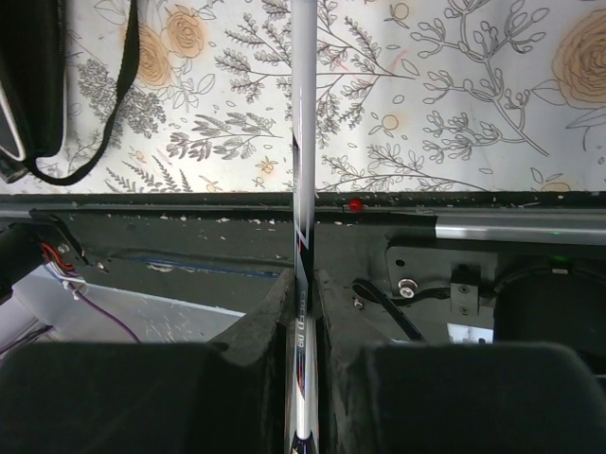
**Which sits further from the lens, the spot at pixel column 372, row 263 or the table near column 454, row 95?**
spot at pixel column 372, row 263

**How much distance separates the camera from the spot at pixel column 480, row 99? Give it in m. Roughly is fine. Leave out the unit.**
0.18

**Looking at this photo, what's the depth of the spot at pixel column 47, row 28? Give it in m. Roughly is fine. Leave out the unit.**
0.25

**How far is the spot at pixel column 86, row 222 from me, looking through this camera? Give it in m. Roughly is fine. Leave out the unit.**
0.43

